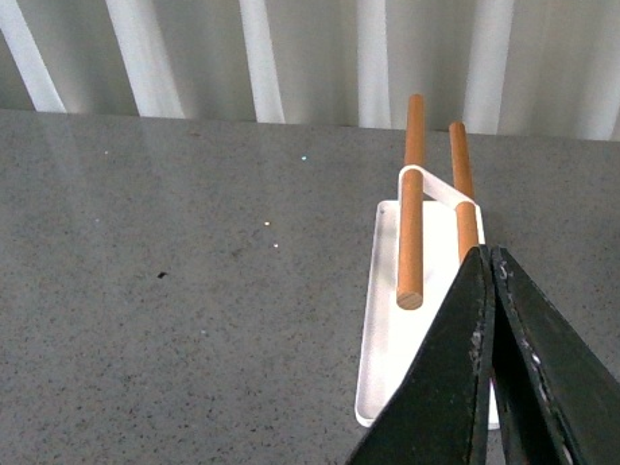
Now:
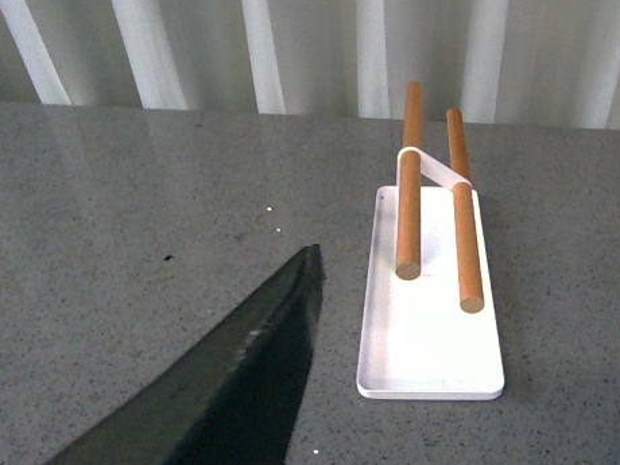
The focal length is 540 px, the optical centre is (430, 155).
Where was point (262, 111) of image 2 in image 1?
[260, 120]
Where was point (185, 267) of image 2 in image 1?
[179, 285]
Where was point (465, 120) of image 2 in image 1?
[468, 132]
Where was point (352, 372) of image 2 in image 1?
[350, 399]
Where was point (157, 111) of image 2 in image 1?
[153, 119]
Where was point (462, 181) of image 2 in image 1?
[466, 200]
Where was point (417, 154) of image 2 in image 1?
[419, 173]
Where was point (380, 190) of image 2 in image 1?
[381, 205]
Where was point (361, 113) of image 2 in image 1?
[362, 123]
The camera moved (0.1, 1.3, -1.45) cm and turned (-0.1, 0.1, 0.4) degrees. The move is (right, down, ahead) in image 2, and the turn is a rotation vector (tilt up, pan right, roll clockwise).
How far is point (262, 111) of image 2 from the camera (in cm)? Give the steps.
Same point in image 1: (260, 120)
Lens distortion: small
With the camera's turn undone = (260, 120) rotated by (0.1, -0.1, -0.4) degrees = (259, 120)
Shift in y = 120 - 111 = 9 px, too small to triangulate
Depth by eye ~ 73.8 cm
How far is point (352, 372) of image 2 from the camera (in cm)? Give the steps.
Same point in image 1: (350, 399)
Lens distortion: small
With the camera's turn undone = (350, 399) rotated by (0.1, -0.1, -0.4) degrees = (351, 398)
Shift in y = 398 - 372 = 26 px
Pixels from centre = 398 - 155 = 243 px
Depth = (focal length * move down - pixels from centre * move ahead) / shift = (540 * 1.3 - 243 * (-1.45)) / 26 = (702 - (-352.35)) / 26 = 1054.35 / 26 = 40.6 cm
